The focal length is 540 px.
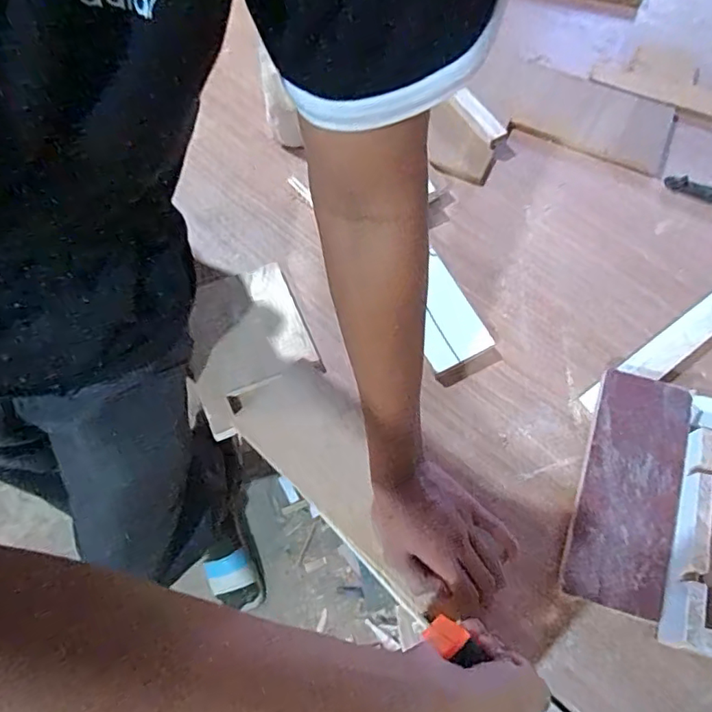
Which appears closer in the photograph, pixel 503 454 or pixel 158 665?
pixel 158 665

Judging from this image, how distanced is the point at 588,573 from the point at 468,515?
130 millimetres

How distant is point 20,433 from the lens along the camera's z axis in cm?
53.1

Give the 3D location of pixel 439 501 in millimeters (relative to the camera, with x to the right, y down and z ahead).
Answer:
(75, 132, 469)

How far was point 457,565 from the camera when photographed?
17.58 inches

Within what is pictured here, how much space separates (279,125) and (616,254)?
17.93 inches

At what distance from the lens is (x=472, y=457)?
54.9 centimetres

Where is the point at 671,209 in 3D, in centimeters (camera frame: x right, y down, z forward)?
(41.1, -18.9, 68.8)

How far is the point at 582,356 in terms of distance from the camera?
604 millimetres

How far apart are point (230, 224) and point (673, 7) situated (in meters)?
0.789

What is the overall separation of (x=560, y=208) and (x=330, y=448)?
1.472 ft

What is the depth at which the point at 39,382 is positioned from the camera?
18.33 inches

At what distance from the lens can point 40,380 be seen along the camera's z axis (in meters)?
0.465

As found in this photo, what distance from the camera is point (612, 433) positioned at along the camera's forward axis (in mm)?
525

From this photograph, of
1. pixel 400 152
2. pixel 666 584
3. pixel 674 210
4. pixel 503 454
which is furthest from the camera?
pixel 674 210

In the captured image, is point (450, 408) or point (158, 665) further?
point (450, 408)

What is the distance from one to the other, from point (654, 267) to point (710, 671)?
457mm

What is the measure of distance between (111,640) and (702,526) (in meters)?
0.483

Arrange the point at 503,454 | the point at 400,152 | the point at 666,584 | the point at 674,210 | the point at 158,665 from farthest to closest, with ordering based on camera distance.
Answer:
the point at 674,210 > the point at 503,454 > the point at 666,584 > the point at 400,152 > the point at 158,665

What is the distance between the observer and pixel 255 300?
0.624 metres

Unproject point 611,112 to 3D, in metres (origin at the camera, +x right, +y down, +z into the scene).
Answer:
(0.367, -0.344, 0.777)

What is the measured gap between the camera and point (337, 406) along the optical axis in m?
0.550

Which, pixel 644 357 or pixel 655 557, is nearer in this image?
pixel 655 557
